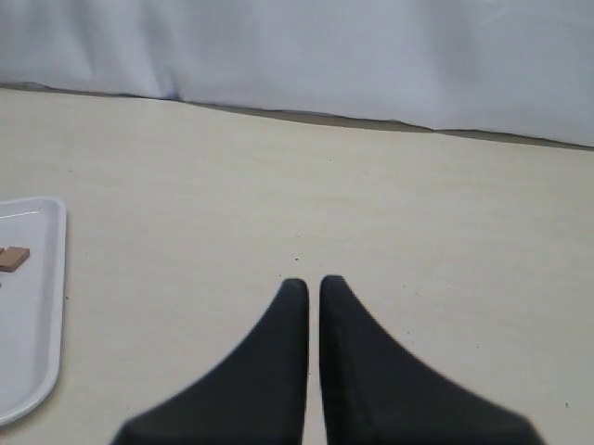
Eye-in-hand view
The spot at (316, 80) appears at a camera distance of 658 mm.
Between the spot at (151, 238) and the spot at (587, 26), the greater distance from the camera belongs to the spot at (587, 26).
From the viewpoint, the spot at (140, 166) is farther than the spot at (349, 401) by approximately 482 mm.
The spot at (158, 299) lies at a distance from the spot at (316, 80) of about 413 mm.
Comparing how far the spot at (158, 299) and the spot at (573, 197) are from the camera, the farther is the spot at (573, 197).
